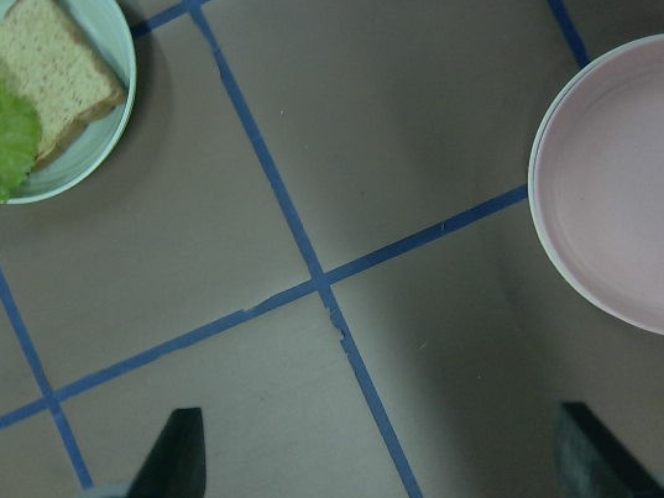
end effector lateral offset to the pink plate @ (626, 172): right: 194mm
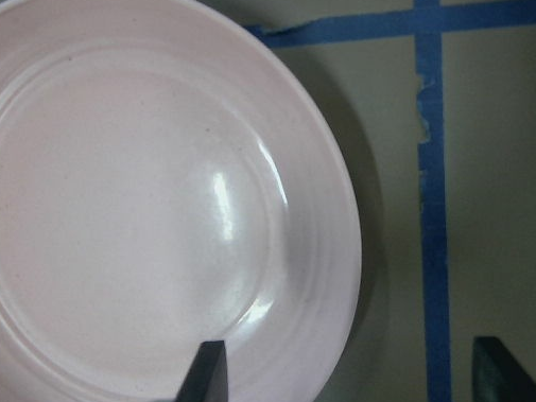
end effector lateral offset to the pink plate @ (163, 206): left: 75mm
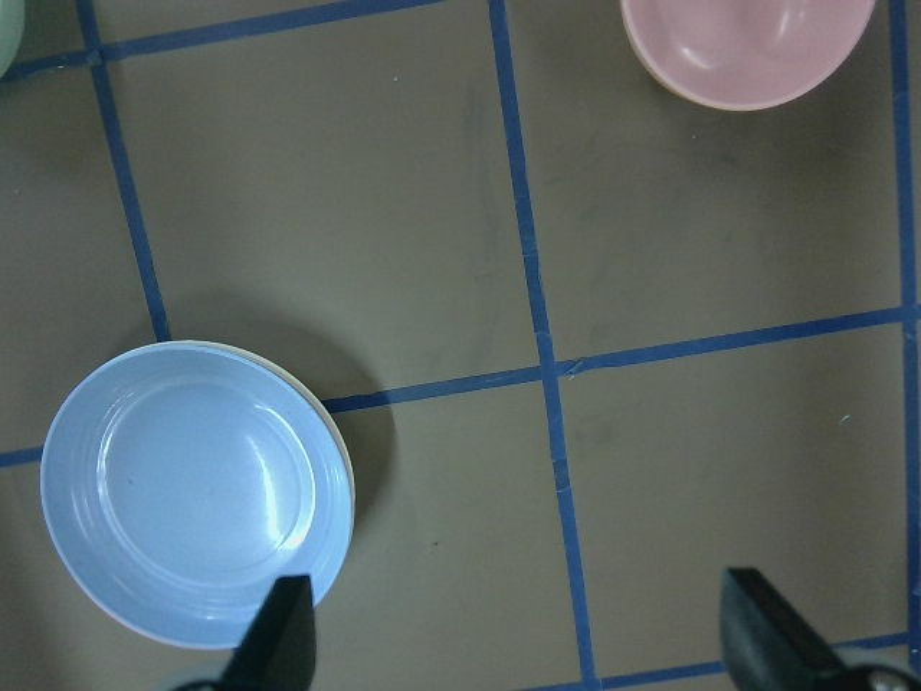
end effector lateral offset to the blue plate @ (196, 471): left: 193mm
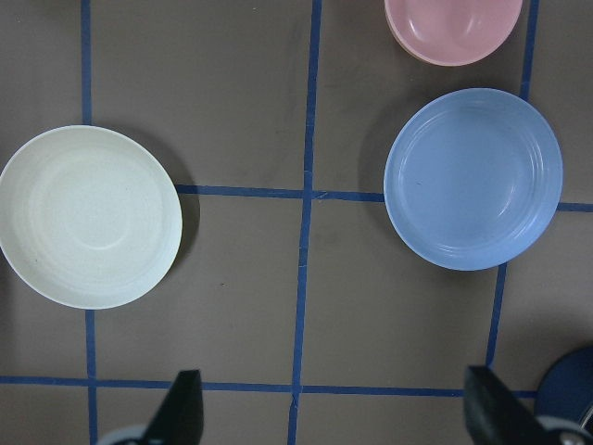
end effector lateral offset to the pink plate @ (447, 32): right: 147mm
